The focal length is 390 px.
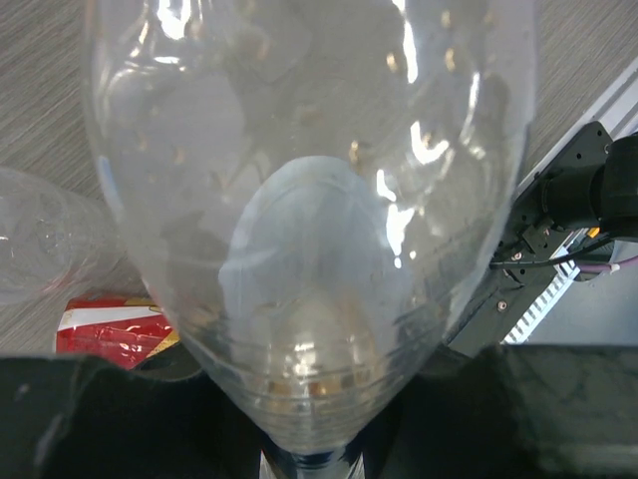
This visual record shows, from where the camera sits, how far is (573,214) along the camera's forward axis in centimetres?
37.9

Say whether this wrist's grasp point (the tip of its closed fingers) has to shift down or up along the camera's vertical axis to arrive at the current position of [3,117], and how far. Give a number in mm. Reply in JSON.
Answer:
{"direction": "up", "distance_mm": 113}

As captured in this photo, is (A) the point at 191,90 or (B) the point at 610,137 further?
(B) the point at 610,137

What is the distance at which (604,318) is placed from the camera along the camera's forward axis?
0.450 meters

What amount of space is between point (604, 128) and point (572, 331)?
23.8cm

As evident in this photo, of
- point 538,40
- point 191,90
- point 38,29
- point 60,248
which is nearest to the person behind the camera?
point 60,248

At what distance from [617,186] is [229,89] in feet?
1.027

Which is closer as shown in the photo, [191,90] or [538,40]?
[191,90]

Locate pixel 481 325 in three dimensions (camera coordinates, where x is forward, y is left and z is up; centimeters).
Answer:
(40.4, -16.8, -8.7)

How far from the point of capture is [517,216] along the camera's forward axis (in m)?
0.407

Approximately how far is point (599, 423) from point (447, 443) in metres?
0.013

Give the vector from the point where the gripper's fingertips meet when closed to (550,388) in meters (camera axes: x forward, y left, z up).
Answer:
(-0.117, -0.022, 0.006)

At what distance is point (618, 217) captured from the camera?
319 mm

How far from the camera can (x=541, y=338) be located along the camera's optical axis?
0.427 meters

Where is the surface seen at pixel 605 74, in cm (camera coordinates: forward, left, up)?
(44.9, -33.1, 19.4)

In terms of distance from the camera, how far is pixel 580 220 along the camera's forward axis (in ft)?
1.235

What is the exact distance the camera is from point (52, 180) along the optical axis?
0.995 ft

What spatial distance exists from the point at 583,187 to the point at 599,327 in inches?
7.40

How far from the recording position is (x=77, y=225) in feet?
0.651

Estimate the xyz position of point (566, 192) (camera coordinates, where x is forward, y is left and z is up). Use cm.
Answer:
(38.2, -24.3, 4.9)

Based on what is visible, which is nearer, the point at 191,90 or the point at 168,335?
the point at 191,90

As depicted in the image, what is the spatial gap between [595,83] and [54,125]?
0.552 m

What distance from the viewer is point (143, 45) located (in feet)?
0.735

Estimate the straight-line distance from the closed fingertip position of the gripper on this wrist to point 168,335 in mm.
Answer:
165

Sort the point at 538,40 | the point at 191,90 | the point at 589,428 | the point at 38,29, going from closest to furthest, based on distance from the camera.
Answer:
the point at 589,428, the point at 191,90, the point at 38,29, the point at 538,40

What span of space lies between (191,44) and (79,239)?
124mm

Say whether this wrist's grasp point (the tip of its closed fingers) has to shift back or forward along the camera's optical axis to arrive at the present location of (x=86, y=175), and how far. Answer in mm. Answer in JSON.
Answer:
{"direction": "forward", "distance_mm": 160}
